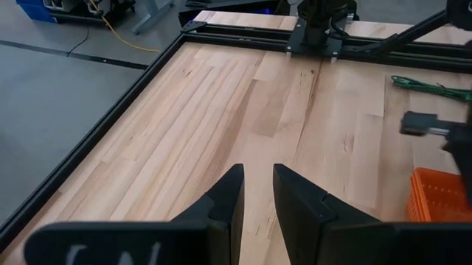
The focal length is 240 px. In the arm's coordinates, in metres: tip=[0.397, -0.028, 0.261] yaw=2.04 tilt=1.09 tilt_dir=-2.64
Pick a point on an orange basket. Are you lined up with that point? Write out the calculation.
Orange basket: pixel (436, 205)
Going straight down, the gripper lands: below the picture
Error right in the picture ~ 0.252 m
Error up in the picture ~ 0.092 m
Picture right, in the arm's axes = (cos(yaw), sin(yaw)) = (cos(2.04), sin(2.04)) = (-0.452, 0.892)
Picture up, in the arm's axes = (-sin(yaw), cos(yaw)) = (-0.892, -0.452)
Move = error right * picture right + error up * picture up = 0.252 * (-0.452, 0.892) + 0.092 * (-0.892, -0.452) = (-0.196, 0.183) m
Target = tip + move = (0.397, -0.028) + (-0.196, 0.183) = (0.201, 0.155) m
Distance to move = sqrt((-0.196)**2 + 0.183**2) = 0.268 m
Lined up (within 0.02 m)? 0.268 >= 0.02, so no
